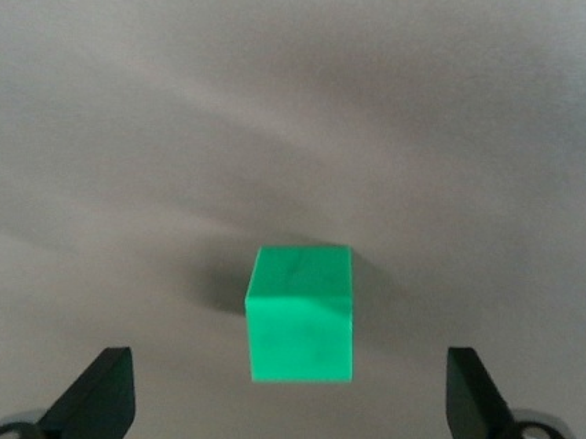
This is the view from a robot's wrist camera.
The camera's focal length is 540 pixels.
The span of the green cube from edge to edge is 3.2 cm.
